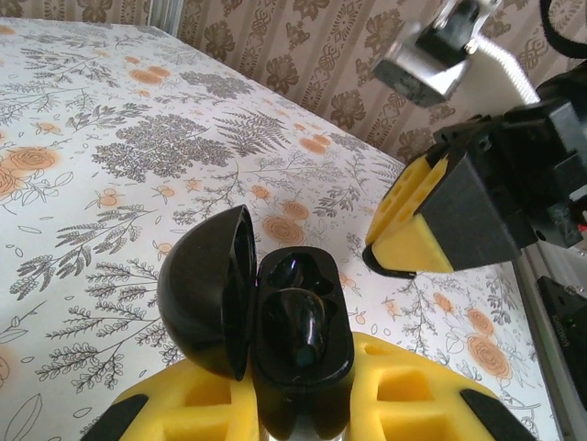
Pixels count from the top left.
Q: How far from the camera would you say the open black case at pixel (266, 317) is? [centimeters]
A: 6.9 centimeters.
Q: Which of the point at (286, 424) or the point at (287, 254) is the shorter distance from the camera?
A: The point at (286, 424).
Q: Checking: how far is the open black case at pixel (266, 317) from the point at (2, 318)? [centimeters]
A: 17.6 centimeters.
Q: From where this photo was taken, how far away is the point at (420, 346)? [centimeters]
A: 27.4 centimeters.
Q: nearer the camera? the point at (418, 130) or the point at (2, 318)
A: The point at (2, 318).
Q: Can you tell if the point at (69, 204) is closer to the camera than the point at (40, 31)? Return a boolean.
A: True
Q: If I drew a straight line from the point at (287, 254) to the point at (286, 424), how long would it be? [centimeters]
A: 4.0 centimeters.
